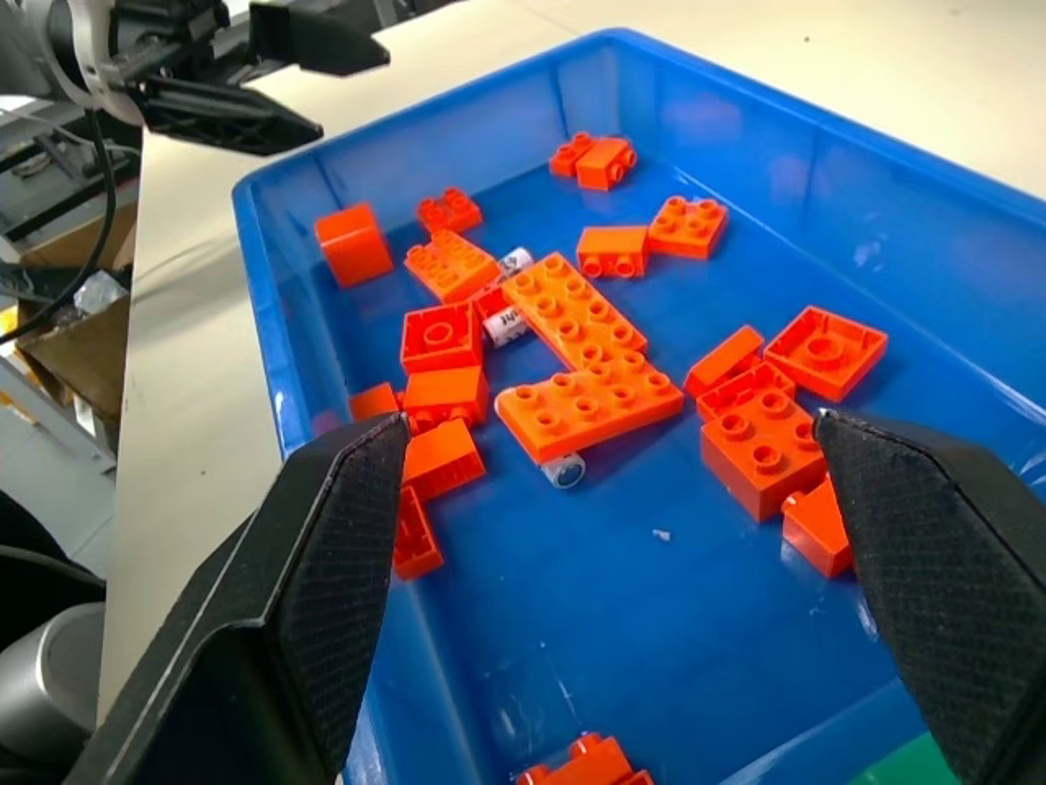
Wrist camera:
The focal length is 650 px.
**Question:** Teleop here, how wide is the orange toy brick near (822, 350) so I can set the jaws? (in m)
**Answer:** ~0.029 metres

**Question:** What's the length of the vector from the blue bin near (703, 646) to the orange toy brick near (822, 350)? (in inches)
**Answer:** ~4.4 inches

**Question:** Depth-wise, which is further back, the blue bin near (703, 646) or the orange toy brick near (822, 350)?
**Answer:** The orange toy brick

